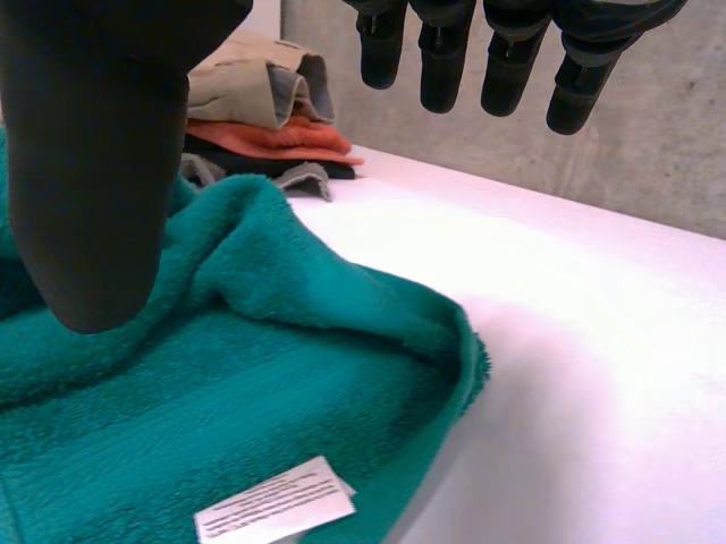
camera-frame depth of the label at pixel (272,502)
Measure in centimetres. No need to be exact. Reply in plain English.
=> In camera coordinates, the label at pixel (272,502) has a depth of 14 cm.
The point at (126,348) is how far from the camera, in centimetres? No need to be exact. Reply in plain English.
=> The distance between the lens and the point at (126,348) is 20 cm.
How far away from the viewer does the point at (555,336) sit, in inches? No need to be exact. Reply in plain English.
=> From the viewpoint of this photo, the point at (555,336) is 11 in away.
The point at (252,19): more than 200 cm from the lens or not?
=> no
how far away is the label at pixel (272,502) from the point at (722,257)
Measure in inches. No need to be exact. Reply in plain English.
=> Between the point at (722,257) and the label at pixel (272,502), the distance is 20 in.
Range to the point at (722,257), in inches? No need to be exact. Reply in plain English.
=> In this image, the depth of the point at (722,257) is roughly 17 in.
